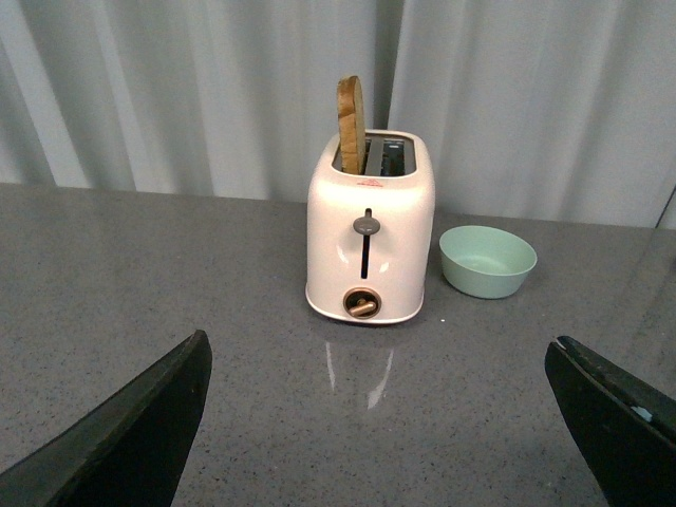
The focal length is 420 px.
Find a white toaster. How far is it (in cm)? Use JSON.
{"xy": [370, 221], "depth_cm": 37.1}
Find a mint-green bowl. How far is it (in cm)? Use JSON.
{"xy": [487, 261], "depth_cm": 58.2}
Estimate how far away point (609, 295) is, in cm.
53.0
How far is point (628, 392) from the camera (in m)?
0.076
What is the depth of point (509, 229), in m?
0.688
